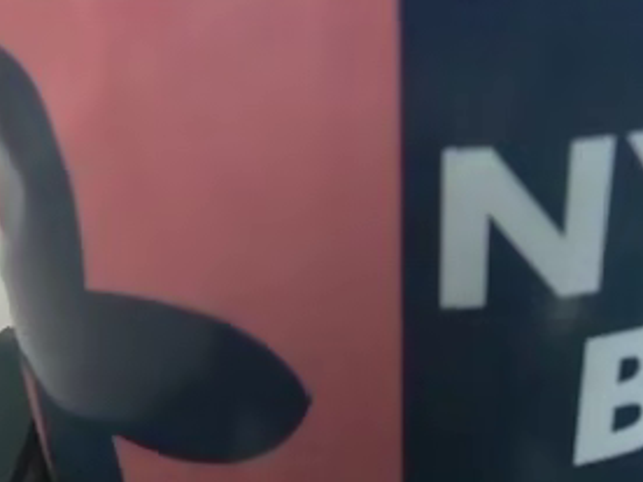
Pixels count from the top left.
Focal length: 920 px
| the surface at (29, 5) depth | 4.9 centimetres. |
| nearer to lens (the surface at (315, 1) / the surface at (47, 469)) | The surface at (315, 1). |
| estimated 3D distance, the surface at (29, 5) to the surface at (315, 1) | 1.6 centimetres. |
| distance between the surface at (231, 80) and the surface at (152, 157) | 0.6 centimetres. |
